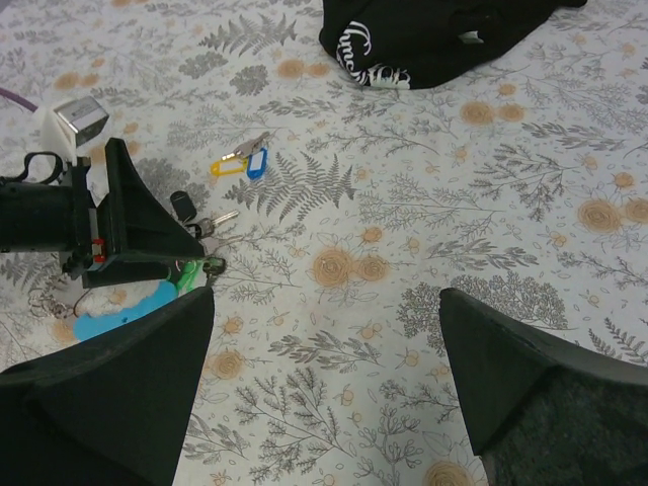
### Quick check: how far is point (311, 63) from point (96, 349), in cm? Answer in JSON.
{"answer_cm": 55.0}

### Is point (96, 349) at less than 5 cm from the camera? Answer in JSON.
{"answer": false}

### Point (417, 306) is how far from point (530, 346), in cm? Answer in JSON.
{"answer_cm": 30.2}

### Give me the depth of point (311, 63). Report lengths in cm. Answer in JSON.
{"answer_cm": 55.7}

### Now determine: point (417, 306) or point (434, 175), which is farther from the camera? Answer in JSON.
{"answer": "point (434, 175)"}

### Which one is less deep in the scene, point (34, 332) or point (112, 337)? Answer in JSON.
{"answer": "point (112, 337)"}

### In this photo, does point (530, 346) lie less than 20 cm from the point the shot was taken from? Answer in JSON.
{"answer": true}

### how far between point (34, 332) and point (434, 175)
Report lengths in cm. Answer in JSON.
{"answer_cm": 47.2}

